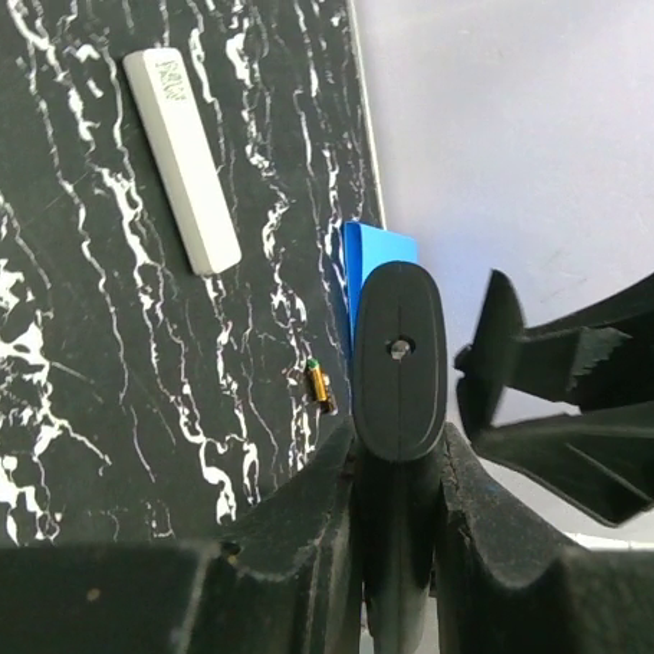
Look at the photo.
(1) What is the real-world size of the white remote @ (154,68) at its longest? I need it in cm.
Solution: I'd put the white remote @ (154,68) at 14.7 centimetres.
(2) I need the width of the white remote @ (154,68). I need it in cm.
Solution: Something like 3.8 centimetres.
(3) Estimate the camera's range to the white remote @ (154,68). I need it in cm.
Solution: It's roughly 39.5 centimetres from the lens.
